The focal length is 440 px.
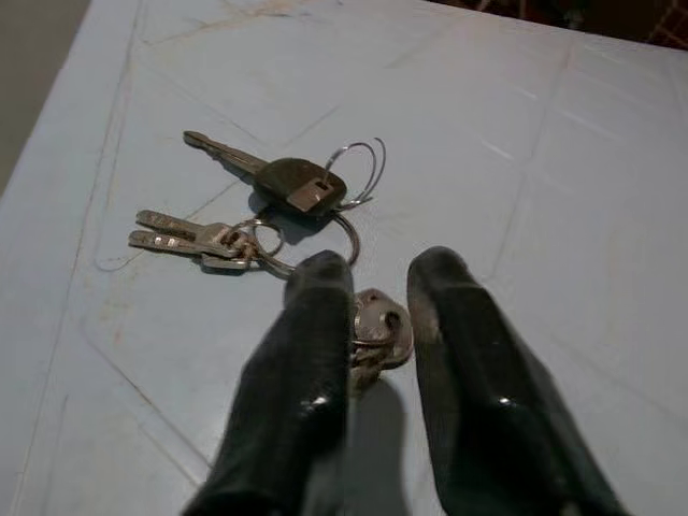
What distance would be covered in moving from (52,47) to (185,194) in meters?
0.13

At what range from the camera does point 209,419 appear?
0.352 feet

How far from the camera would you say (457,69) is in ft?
1.04

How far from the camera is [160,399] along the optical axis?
0.355ft

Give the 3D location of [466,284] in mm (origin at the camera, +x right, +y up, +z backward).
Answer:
(24, -6, -83)

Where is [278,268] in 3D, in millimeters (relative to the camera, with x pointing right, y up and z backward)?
(-22, -5, -145)

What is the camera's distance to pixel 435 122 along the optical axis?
9.76 inches

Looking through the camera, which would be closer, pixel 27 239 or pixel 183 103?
pixel 27 239

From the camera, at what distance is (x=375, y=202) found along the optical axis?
0.598 ft

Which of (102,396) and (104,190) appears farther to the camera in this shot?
(104,190)

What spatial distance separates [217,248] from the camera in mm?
141

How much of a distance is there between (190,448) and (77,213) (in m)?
0.09

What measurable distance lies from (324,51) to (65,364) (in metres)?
0.24

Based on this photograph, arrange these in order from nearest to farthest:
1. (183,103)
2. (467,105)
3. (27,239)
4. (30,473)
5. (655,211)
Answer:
(30,473), (27,239), (183,103), (655,211), (467,105)

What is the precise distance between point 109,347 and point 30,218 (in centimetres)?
5.7

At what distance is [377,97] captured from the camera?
0.828 ft

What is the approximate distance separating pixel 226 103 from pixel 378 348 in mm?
146

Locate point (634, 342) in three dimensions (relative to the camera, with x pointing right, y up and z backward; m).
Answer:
(0.111, -0.034, -0.163)

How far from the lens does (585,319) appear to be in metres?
0.17

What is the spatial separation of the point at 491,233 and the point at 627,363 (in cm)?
7.0

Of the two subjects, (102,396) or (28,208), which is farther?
(28,208)

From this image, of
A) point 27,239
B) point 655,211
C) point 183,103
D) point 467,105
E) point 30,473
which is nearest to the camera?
point 30,473

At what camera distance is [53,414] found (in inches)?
3.94
